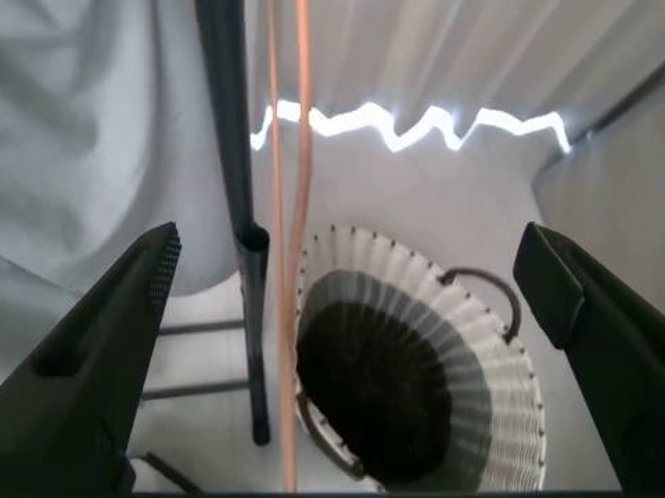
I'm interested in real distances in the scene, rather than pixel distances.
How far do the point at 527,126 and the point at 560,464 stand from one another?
99.4cm

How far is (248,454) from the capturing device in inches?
39.57

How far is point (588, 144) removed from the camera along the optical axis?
1217 millimetres

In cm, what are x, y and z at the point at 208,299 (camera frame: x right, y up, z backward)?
(-30.8, -12.5, -110.1)

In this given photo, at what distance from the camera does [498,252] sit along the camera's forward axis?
1315 mm

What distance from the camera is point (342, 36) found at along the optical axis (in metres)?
1.03

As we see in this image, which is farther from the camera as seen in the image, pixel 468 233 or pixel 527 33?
pixel 468 233

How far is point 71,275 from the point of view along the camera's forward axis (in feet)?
1.30

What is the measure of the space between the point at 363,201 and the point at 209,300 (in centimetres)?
51.4

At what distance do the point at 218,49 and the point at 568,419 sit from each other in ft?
4.11

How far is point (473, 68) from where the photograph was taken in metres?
1.18

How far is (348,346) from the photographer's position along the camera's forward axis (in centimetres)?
108.1

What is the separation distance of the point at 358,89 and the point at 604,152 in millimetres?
662

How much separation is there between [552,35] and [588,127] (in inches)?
11.05

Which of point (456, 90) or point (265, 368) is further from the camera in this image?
point (456, 90)

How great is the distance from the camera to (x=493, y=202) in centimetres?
137.1

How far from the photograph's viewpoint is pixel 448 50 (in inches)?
43.60

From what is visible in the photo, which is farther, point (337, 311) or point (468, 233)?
point (468, 233)

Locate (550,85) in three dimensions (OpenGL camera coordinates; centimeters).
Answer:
(62.3, 47.0, -129.5)

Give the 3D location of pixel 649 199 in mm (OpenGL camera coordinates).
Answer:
(750, 117, -1079)

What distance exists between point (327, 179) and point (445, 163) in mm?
381
